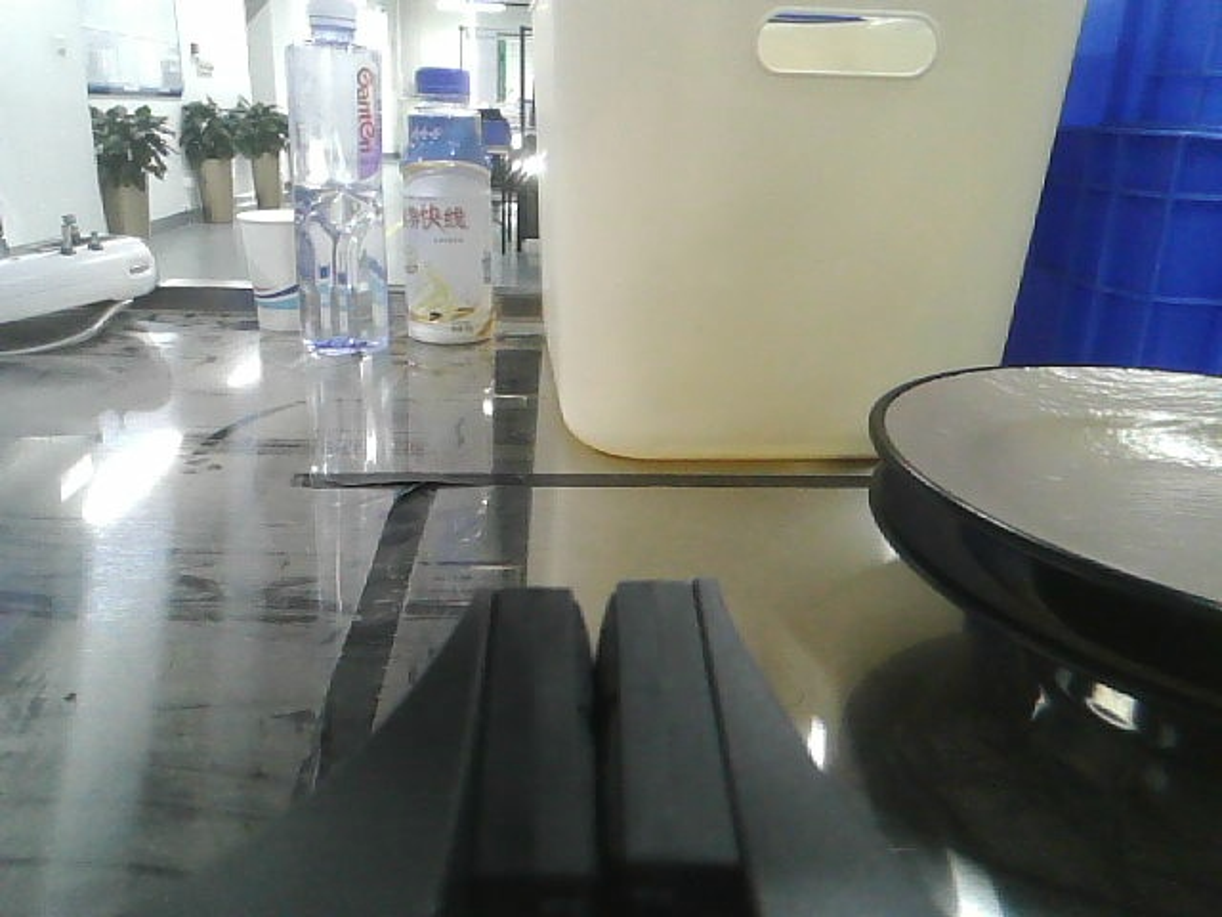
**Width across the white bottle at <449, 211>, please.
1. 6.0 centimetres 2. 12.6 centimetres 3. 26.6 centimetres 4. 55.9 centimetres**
1.

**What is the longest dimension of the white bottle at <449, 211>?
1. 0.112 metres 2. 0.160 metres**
2.

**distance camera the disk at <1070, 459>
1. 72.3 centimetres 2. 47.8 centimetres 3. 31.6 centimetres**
3.

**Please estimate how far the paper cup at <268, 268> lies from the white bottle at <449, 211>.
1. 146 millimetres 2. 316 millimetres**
1.

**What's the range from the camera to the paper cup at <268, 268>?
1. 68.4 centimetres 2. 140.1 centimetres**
1.

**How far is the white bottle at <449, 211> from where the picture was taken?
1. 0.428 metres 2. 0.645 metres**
2.

